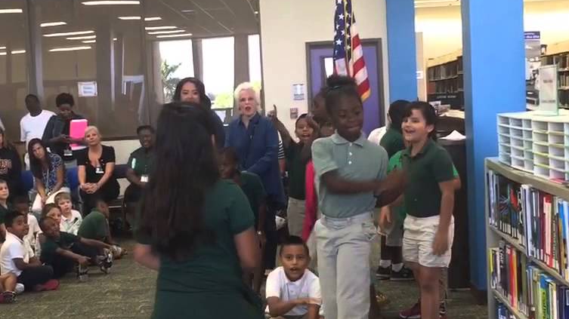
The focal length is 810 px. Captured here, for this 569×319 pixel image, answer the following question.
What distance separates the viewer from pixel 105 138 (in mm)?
10318

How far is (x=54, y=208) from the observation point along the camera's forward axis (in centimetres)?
710

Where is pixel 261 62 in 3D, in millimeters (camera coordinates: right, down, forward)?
(-282, -1209, 10110)

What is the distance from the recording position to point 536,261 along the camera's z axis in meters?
3.28

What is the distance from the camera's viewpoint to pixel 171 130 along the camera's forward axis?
91.0 inches

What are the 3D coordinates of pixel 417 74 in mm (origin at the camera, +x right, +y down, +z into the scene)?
(1682, -1079, 10355)

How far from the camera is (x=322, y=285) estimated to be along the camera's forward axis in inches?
137

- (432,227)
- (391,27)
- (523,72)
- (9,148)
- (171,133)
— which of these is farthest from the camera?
(391,27)

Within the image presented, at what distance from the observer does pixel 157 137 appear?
2.33 m

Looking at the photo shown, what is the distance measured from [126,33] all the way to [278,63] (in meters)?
1.98

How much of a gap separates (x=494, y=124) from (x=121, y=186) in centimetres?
576

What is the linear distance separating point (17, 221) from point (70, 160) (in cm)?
232

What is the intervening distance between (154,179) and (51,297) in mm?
4074

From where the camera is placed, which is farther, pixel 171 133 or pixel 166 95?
pixel 166 95

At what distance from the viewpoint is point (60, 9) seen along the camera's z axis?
1021 cm

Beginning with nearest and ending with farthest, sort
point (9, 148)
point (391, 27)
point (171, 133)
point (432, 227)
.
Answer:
point (171, 133) → point (432, 227) → point (9, 148) → point (391, 27)

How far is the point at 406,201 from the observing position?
4442mm

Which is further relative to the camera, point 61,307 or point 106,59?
point 106,59

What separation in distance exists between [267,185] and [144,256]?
2.99 m

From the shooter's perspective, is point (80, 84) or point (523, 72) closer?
point (523, 72)

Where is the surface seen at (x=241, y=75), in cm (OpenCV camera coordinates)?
(-54, -105, 1024)

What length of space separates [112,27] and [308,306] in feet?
22.2

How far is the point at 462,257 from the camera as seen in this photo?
5.66 m
